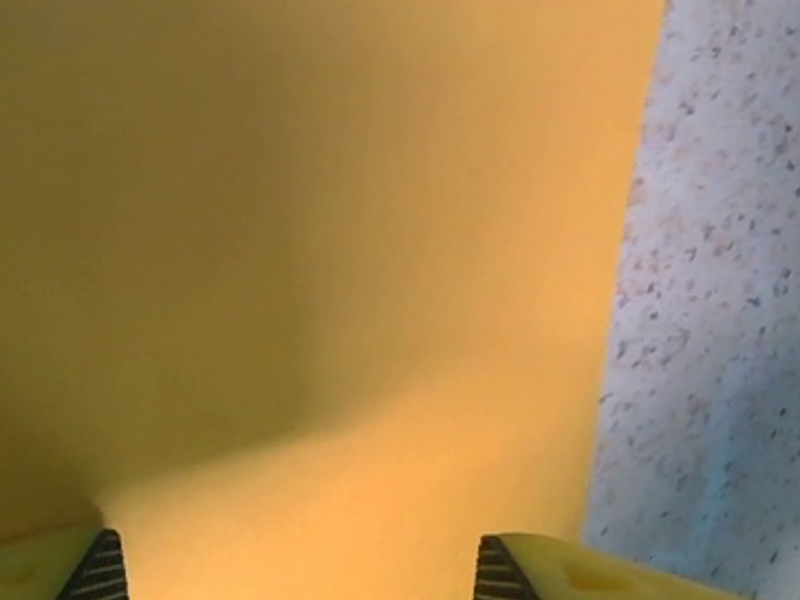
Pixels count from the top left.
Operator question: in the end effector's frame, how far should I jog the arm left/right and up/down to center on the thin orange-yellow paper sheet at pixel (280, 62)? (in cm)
0.3 centimetres to the left, 4.9 centimetres up.
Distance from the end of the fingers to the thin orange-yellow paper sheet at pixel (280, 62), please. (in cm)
5.5 centimetres.
